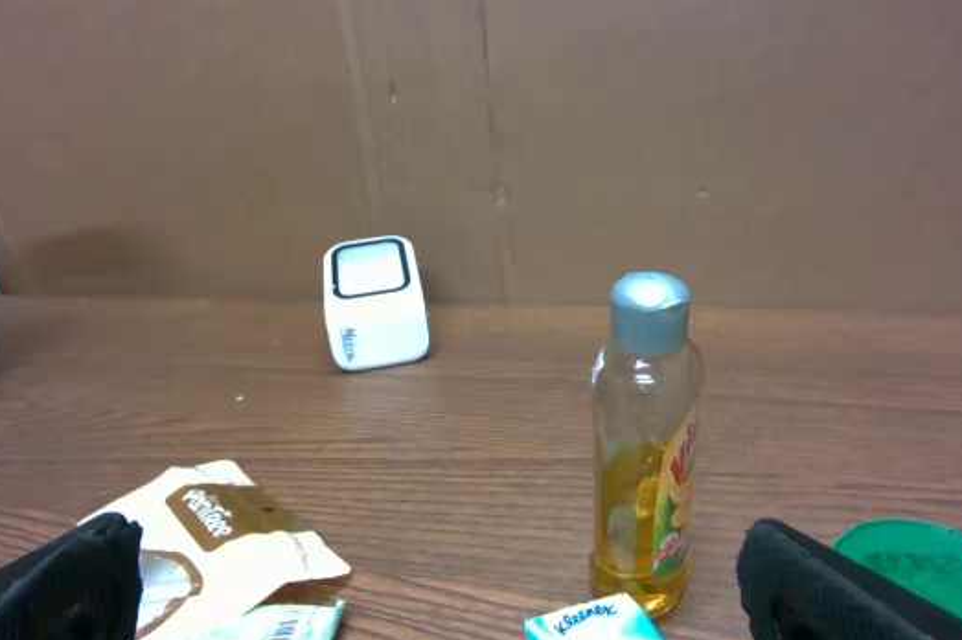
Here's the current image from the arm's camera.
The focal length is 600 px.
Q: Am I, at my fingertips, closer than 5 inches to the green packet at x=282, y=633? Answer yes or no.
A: No
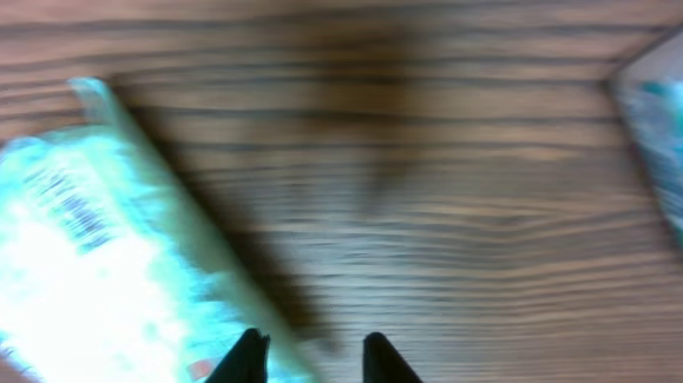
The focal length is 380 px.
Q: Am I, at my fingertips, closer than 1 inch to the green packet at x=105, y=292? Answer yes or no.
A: No
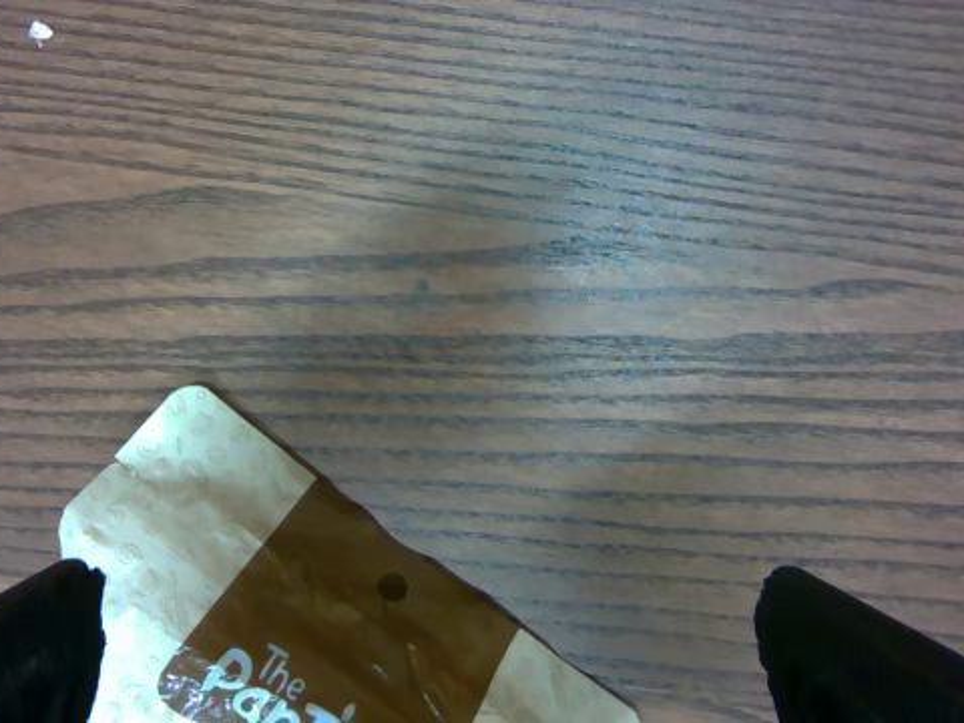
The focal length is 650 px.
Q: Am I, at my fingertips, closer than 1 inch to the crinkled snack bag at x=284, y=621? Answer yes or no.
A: No
